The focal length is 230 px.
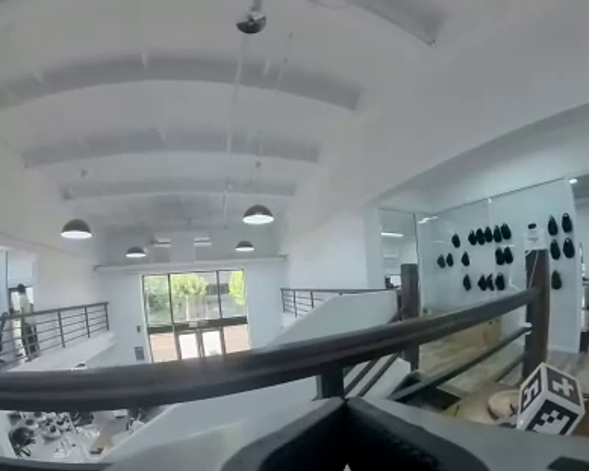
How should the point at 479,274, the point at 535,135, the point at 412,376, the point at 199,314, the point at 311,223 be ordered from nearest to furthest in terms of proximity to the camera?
1. the point at 535,135
2. the point at 412,376
3. the point at 479,274
4. the point at 311,223
5. the point at 199,314

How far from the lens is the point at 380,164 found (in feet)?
9.168

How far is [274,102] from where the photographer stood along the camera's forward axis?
3.289 m

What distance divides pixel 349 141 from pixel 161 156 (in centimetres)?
335.2

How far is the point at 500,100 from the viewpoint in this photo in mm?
1302

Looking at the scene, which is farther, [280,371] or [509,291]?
[509,291]

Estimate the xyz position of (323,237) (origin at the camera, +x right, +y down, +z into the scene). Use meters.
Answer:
(0.579, 0.022, 4.694)

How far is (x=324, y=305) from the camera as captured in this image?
204.4cm

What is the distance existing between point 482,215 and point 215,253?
6186mm

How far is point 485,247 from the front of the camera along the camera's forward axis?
2.903 meters

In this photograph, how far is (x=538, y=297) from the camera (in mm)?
924

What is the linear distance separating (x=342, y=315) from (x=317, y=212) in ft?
9.400

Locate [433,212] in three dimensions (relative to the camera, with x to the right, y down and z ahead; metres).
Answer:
(2.614, -0.534, 3.933)

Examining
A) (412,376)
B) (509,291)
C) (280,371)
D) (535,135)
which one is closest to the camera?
(280,371)

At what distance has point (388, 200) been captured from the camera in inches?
141.76

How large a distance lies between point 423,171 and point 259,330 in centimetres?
606.7

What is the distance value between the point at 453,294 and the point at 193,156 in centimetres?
542.9

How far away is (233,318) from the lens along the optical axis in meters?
6.491

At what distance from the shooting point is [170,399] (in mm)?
361

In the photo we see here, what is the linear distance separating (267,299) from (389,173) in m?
5.166

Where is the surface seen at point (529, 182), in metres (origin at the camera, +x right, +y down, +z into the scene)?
(3.160, -0.953, 2.244)

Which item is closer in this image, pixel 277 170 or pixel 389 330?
pixel 389 330

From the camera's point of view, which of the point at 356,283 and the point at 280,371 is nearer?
the point at 280,371
